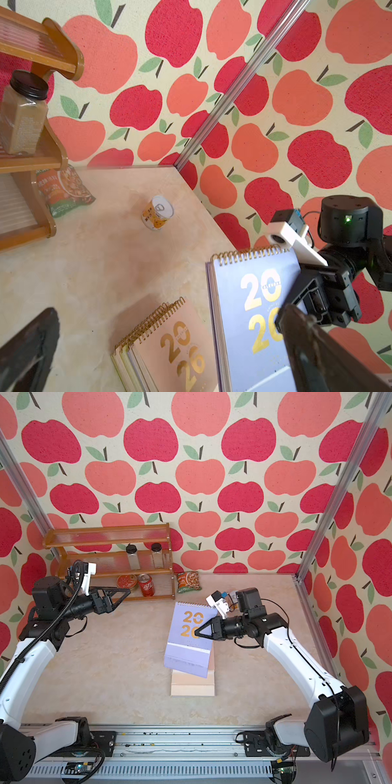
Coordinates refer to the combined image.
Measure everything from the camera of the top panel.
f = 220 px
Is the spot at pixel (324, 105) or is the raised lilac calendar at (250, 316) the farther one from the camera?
spot at pixel (324, 105)
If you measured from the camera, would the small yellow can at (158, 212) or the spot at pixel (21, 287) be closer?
spot at pixel (21, 287)
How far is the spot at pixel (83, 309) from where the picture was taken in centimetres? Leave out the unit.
37.1
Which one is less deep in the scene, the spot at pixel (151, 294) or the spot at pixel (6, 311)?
spot at pixel (6, 311)
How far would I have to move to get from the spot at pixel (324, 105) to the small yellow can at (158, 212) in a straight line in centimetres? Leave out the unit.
59.6
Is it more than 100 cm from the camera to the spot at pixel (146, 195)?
no
